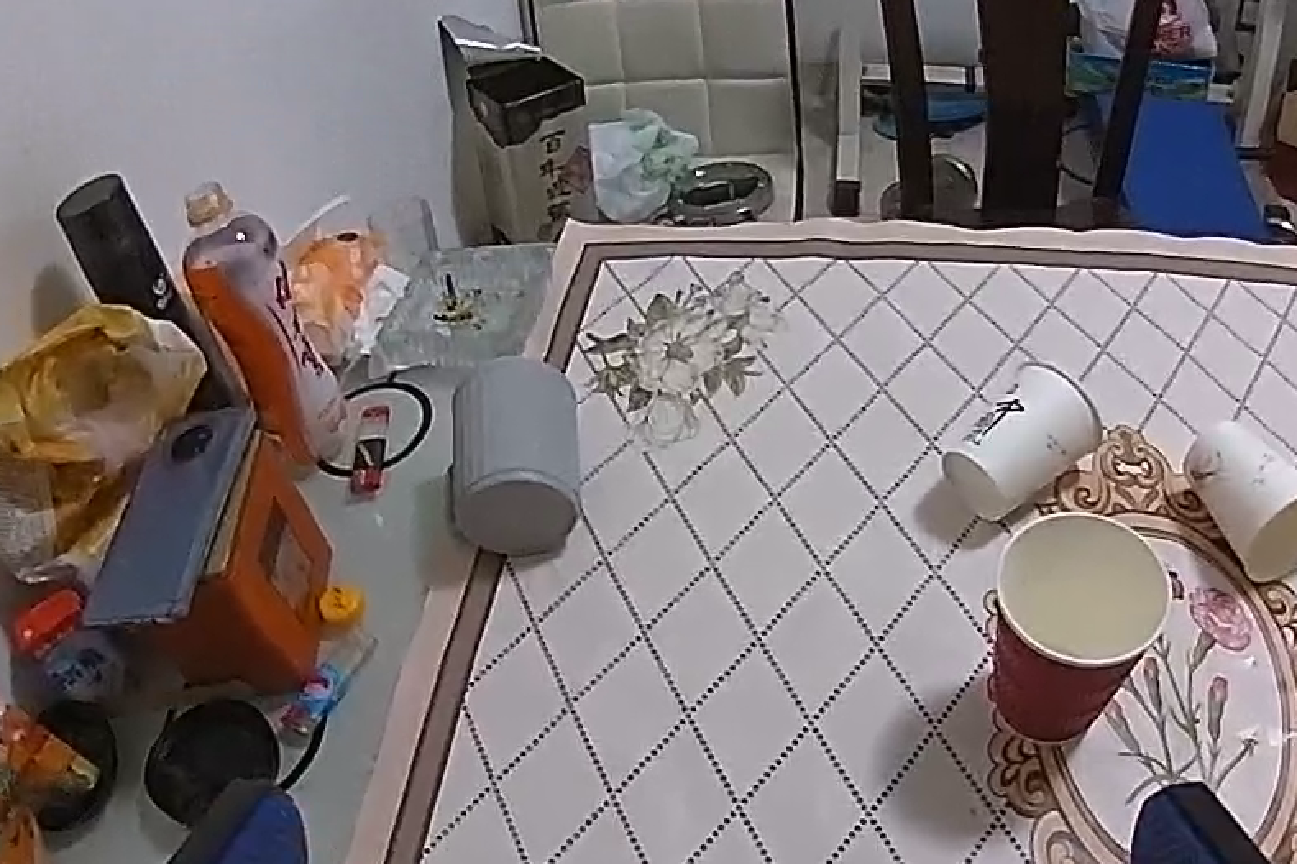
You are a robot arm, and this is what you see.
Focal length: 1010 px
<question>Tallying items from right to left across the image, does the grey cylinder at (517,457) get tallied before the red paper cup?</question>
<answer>no</answer>
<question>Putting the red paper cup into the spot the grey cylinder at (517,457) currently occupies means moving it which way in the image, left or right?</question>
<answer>left</answer>
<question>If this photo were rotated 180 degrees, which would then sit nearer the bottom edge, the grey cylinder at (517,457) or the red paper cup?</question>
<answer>the grey cylinder</answer>
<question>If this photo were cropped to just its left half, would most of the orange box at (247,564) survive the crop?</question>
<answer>yes</answer>
